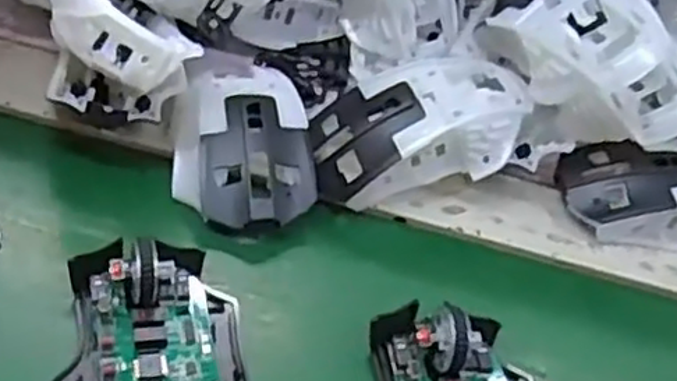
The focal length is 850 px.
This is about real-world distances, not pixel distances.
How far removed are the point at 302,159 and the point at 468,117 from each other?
0.257ft

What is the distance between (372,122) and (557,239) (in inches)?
4.34

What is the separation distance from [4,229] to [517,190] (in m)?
0.253

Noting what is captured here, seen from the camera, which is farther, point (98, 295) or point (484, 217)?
point (484, 217)

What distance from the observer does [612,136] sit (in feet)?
1.378

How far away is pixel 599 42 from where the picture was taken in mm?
409

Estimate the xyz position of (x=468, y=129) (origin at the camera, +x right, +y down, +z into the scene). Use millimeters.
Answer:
(59, -28, 397)

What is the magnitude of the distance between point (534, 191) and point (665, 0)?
11.4 cm

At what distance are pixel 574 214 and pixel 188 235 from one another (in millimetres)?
190

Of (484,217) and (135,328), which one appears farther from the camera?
(484,217)

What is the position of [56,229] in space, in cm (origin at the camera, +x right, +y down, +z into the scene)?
(-12.6, 1.8, 37.0)

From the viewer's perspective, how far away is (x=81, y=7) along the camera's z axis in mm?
342

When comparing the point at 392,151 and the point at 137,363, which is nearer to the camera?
the point at 137,363

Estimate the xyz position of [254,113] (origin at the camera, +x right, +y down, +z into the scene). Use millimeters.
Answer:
(-40, -36, 393)

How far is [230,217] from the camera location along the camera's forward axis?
0.373 m

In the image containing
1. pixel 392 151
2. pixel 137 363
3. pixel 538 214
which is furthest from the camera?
pixel 538 214

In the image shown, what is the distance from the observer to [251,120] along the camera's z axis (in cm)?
39.1

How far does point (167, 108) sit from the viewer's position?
1.386 feet

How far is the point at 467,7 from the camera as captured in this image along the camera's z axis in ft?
1.664

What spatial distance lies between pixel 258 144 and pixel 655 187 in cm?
19.2

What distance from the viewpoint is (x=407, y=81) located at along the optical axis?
408 mm

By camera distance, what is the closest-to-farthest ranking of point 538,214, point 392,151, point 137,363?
point 137,363 < point 392,151 < point 538,214

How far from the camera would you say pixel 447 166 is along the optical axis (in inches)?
16.22
